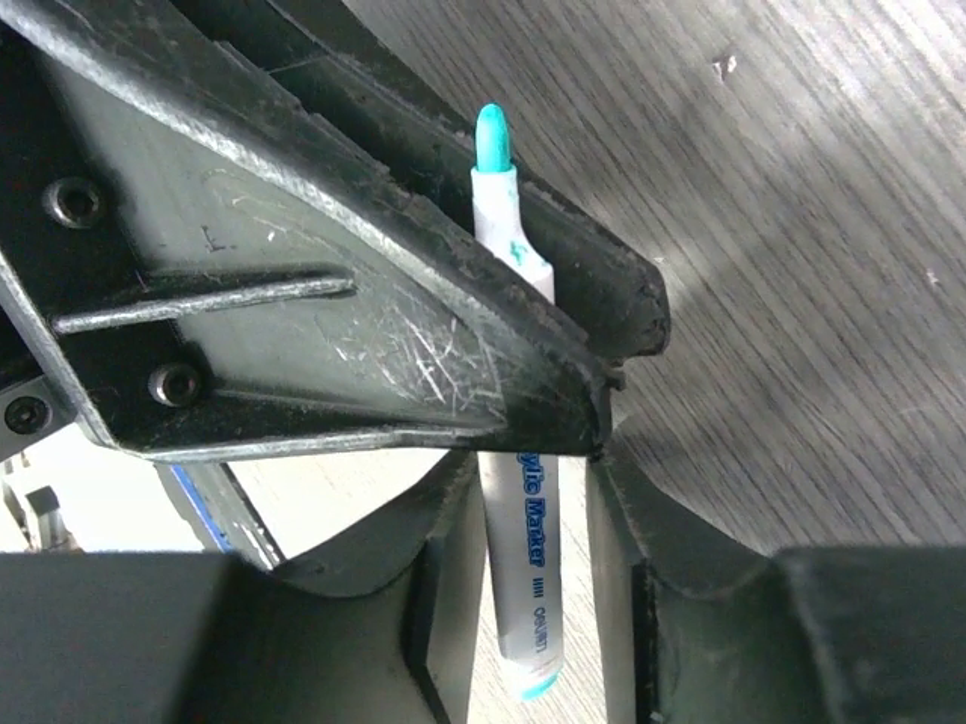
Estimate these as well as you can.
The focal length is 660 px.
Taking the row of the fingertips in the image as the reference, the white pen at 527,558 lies below it.
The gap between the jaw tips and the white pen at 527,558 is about 0.037 m.
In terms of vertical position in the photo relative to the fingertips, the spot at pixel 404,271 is further up.
